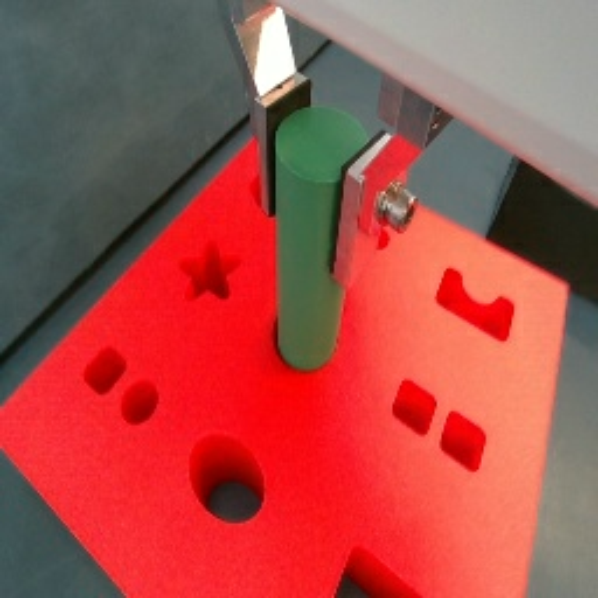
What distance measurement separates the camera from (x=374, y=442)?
0.561ft

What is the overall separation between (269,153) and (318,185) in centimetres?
2.6

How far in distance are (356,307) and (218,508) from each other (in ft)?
0.374

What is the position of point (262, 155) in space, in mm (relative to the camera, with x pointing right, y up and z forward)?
(-11, 40, 135)

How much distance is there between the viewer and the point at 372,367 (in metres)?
0.190

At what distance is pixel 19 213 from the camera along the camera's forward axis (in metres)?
0.248

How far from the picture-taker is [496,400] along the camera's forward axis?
7.18 inches

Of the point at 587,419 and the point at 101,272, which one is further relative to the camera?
the point at 101,272

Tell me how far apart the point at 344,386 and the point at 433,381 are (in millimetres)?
46

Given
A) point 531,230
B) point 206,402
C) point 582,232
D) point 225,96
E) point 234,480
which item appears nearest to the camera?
point 206,402

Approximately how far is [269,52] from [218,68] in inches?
10.46

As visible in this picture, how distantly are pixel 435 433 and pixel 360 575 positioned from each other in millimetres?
61

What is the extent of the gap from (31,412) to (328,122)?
0.559ft

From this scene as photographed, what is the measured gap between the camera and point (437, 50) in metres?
0.064

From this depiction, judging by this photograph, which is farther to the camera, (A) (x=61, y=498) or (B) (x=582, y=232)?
(B) (x=582, y=232)

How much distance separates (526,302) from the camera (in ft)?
0.699

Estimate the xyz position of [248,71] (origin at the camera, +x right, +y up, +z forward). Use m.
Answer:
(-0.014, 0.057, 0.120)

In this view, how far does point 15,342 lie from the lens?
0.251 m

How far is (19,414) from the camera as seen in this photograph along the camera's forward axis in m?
0.175

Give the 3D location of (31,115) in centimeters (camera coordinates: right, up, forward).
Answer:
(-18.4, 9.9, 25.6)

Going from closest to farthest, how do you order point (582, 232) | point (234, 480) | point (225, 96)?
point (234, 480), point (582, 232), point (225, 96)

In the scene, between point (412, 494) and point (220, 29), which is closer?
point (412, 494)

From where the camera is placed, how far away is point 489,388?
185mm
